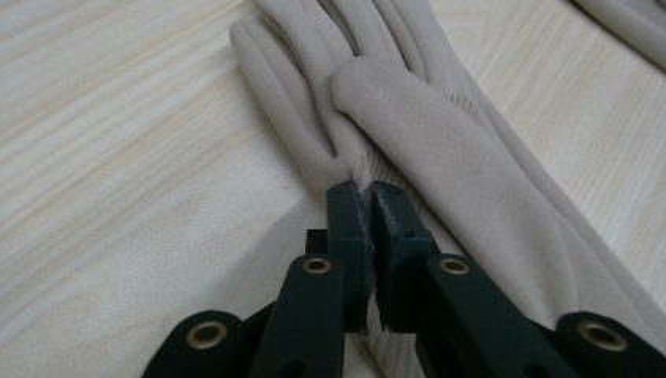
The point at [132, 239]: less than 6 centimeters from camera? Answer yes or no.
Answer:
No.
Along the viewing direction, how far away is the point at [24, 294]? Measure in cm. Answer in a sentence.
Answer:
The distance from the camera to the point at [24, 294] is 9.7 centimeters.
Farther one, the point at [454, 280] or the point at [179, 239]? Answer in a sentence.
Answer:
Comparing the point at [179, 239] and the point at [454, 280], the more distant object is the point at [179, 239].
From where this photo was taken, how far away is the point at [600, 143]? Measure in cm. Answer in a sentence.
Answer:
Relative to the camera, the point at [600, 143] sits at a depth of 14.3 centimeters.
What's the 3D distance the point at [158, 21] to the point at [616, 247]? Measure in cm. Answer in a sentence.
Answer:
The 3D distance between the point at [158, 21] and the point at [616, 247] comes to 19.8 centimeters.
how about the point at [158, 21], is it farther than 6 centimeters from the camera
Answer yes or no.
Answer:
Yes.
